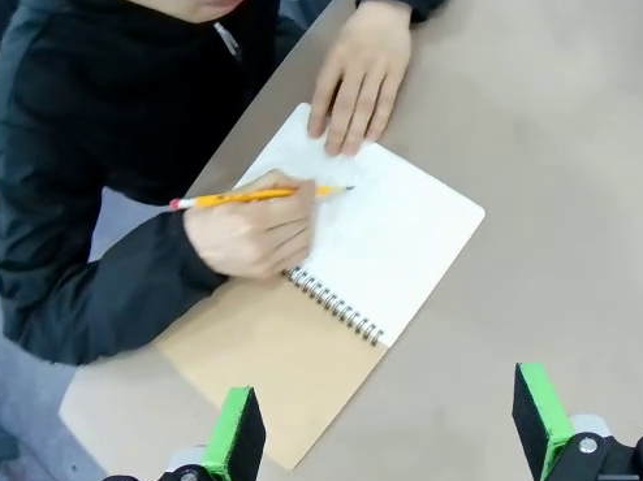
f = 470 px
From this vantage point, how far off is the spot at pixel <543, 237>? Roughly is fine. Spell it out.
Thirty-six centimetres.
Measure how far the table at pixel <620, 186> and the spot at pixel <68, 271> are from each other. Roughly is fine. Spell it out.
Fifty-three centimetres.
Measure the straight-line distance from the pencil at pixel <257, 195> to the spiral notebook at pixel <275, 369>. Roughly is fine. Spell it out.
Fifteen centimetres.
Need depth of the spiral notebook at pixel <275, 369> from the camera. Roughly is fine. Spell it out.
Forty centimetres.
When you look at this photo, can you tell me which of the two, the spot at pixel <259, 156> or the table at pixel <620, 186>, is positioned farther away from the camera that took it?
The spot at pixel <259, 156>.
How far apart are the spot at pixel <259, 156> and the spot at pixel <570, 79> in real space, point to point? Roughly is fine. Spell it out.
Thirty-one centimetres.
